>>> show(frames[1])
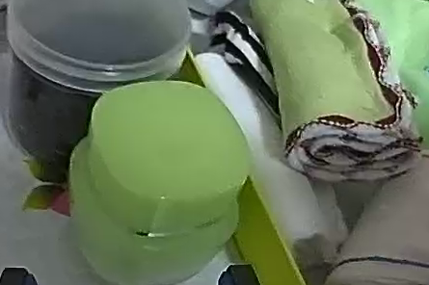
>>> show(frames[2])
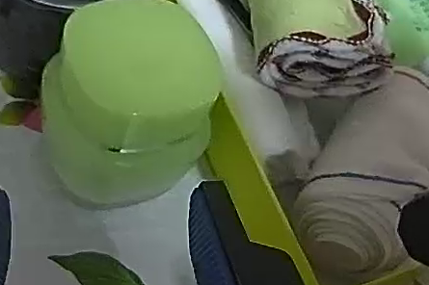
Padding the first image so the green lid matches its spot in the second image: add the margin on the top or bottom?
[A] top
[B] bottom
B
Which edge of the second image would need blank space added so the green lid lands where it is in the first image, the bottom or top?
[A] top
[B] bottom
A
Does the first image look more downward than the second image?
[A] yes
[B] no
B
